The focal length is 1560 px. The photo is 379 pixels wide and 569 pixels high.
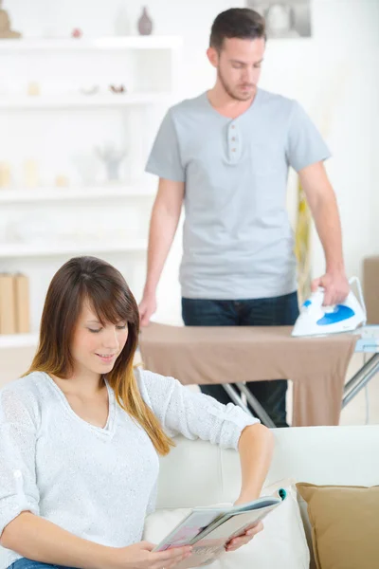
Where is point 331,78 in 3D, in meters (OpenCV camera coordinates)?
(0.83, -1.21, 9.14)

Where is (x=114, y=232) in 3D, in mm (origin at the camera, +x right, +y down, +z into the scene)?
(-423, -290, 8772)

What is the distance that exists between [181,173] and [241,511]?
2.32 meters

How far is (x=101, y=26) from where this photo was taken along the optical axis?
28.6 feet

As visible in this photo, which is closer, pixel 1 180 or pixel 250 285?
pixel 250 285

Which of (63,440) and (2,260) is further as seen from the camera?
(2,260)

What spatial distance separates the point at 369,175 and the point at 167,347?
5.37 metres

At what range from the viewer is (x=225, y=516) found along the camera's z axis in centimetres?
224

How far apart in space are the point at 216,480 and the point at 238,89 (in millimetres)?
1508

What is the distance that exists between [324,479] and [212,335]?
115 centimetres

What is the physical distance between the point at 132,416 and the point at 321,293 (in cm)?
164

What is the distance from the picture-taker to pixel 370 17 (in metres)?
9.12

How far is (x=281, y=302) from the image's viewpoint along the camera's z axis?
14.6 feet

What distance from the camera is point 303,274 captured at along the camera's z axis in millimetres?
8930

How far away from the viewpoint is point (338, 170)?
9272 mm

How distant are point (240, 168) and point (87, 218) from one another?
15.2 feet

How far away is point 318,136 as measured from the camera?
4380 mm

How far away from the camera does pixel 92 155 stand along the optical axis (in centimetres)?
867

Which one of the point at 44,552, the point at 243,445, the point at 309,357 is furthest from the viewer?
the point at 309,357

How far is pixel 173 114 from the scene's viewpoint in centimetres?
438

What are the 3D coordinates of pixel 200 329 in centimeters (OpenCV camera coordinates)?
(3, 13, 434)

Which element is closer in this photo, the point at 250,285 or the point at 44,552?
the point at 44,552

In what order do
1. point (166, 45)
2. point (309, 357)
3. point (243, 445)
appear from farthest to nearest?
point (166, 45)
point (309, 357)
point (243, 445)
